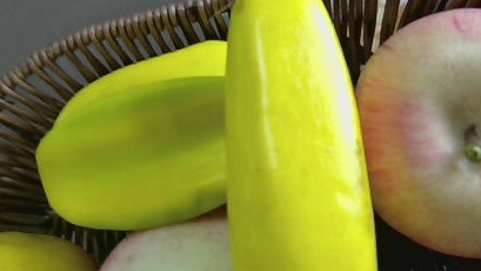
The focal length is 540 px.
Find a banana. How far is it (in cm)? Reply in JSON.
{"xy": [299, 197], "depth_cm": 11.9}
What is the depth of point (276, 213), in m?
0.12
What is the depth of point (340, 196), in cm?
12.1
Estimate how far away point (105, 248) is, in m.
0.24
